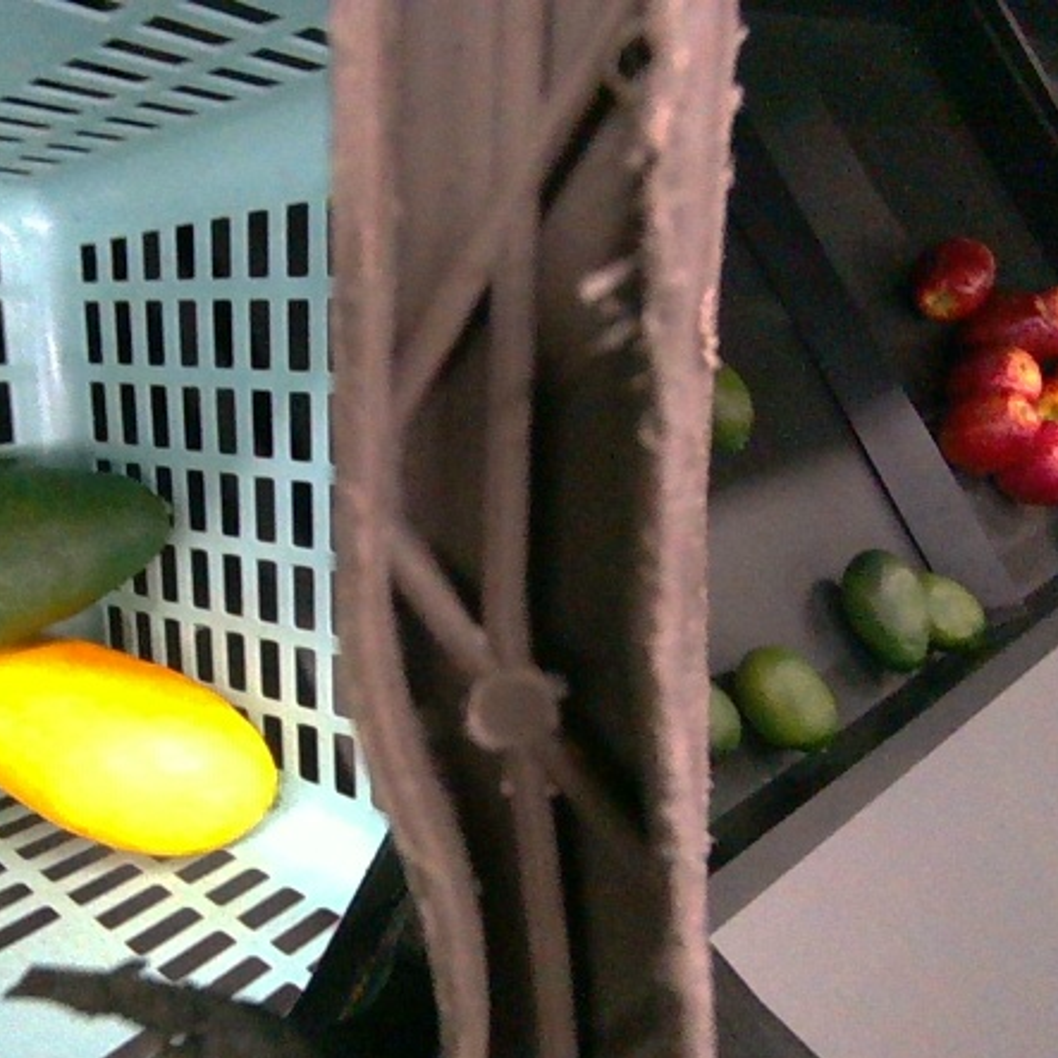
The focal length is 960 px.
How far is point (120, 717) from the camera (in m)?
0.28
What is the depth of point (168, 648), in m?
0.33
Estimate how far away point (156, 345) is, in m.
0.30
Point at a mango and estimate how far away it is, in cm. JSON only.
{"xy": [96, 743], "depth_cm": 27.8}
